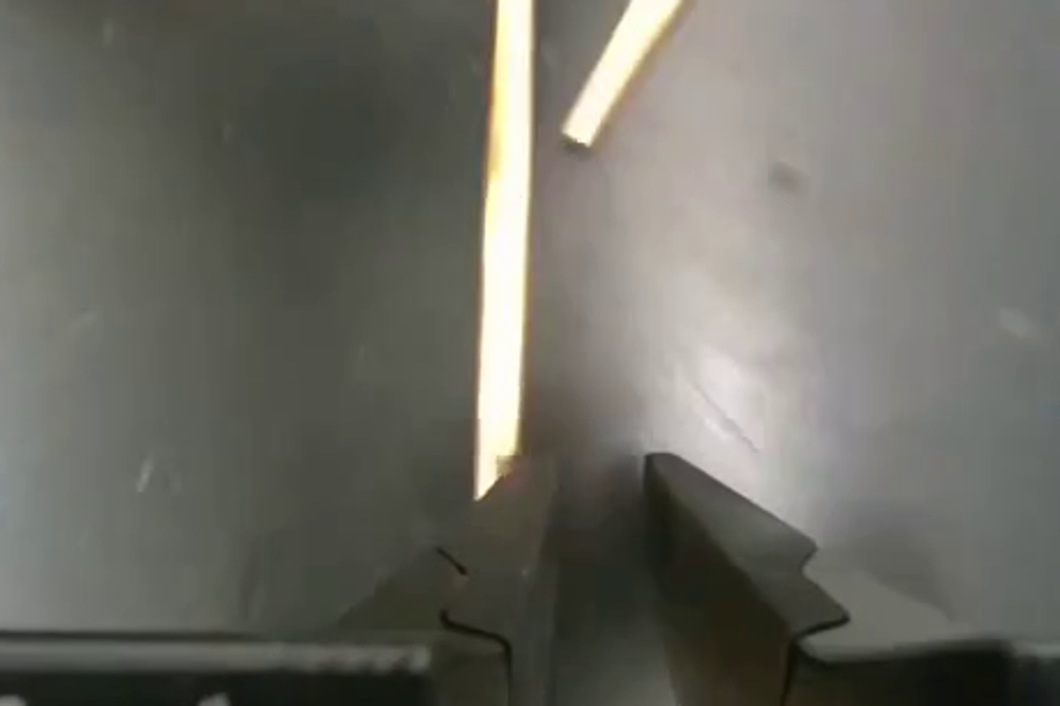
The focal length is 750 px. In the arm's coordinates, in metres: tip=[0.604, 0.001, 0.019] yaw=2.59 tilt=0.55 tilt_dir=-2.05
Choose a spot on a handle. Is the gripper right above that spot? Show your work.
Handle: pixel (493, 438)
Spot straight below the gripper: (605, 482)
Error right in the image ≈ -0.017 m
Error up in the image ≈ 0.006 m
Image right, in the arm's axes = (cos(yaw), sin(yaw)) = (cos(2.59), sin(2.59)) = (-0.852, 0.524)
Image up, in the arm's axes = (-sin(yaw), cos(yaw)) = (-0.524, -0.852)
Move = error right × image right + error up × image up = -0.017 × (-0.852, 0.524) + 0.006 × (-0.524, -0.852) = (0.011, -0.014) m
New position = tip + move = (0.604, 0.001) + (0.011, -0.014) = (0.615, -0.013) m
Distance to move = √(0.011² + (-0.014)²) = 0.018 m
Lined up (within 0.02 m)? 0.018 < 0.02, so yes
